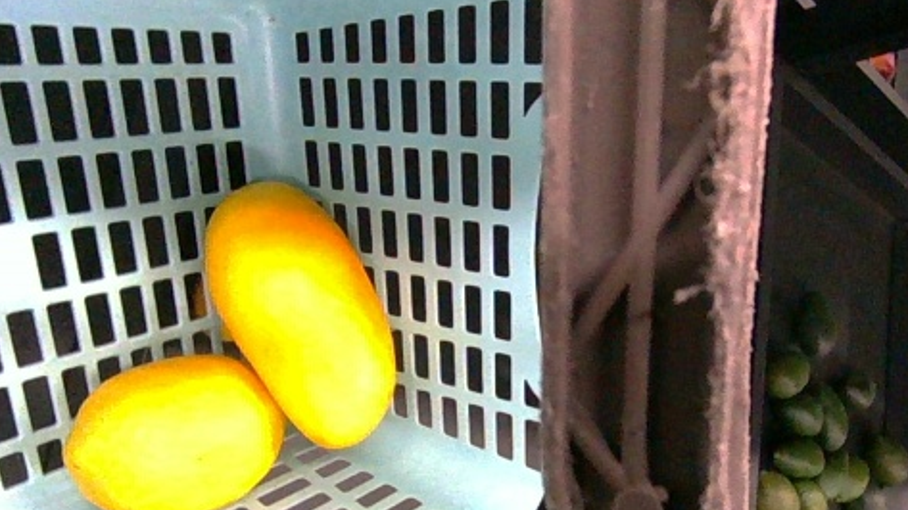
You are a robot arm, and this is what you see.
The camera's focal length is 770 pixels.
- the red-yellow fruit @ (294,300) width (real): 2.2 inches
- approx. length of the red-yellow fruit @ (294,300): 4.3 inches
